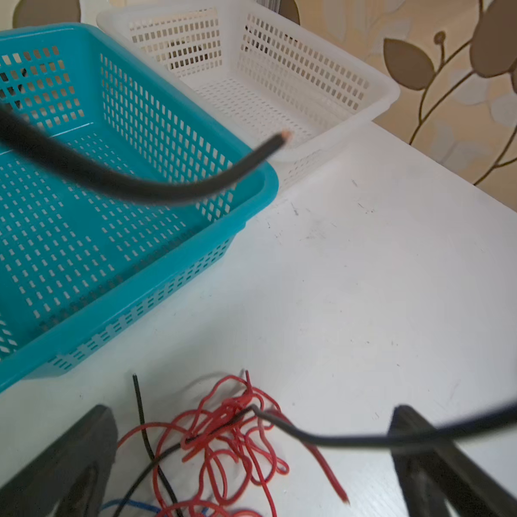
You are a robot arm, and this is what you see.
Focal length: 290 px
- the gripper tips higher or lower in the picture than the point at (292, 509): Higher
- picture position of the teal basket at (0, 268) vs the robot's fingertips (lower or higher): Higher
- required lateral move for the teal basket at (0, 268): Left
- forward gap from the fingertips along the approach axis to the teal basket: 18.2 centimeters
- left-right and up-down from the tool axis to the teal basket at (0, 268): 24.5 centimeters to the left / 4.6 centimeters down
